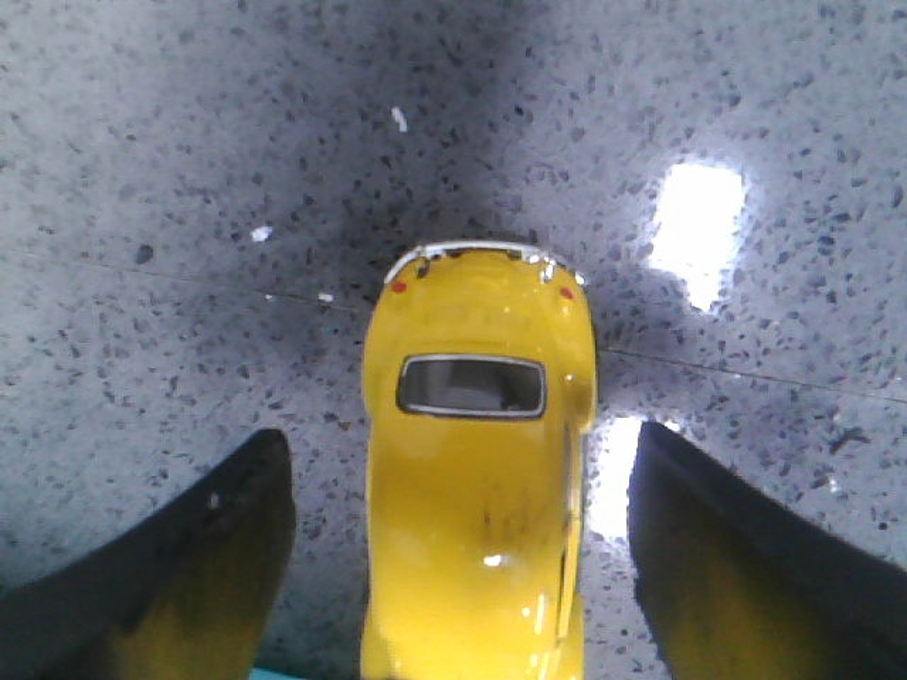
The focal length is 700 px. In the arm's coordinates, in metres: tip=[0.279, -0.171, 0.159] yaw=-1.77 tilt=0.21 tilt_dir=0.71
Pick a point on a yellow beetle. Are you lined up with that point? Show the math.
Yellow beetle: pixel (479, 360)
Going straight down, the gripper lands at: (452, 510)
Error right in the image ~ 0.002 m
Error up in the image ~ 0.023 m
Image right, in the arm's axes = (cos(yaw), sin(yaw)) = (cos(-1.77), sin(-1.77)) = (-0.198, -0.980)
Image up, in the arm's axes = (-sin(yaw), cos(yaw)) = (0.980, -0.198)
Move = error right * image right + error up * image up = 0.002 * (-0.198, -0.980) + 0.023 * (0.980, -0.198) = (0.022, -0.007) m
Target = tip + move = (0.279, -0.171) + (0.022, -0.007) = (0.301, -0.178) m
Length of the move = sqrt(0.022**2 + (-0.007)**2) = 0.023 m
Lined up (within 0.02 m)? 0.023 >= 0.02, so no
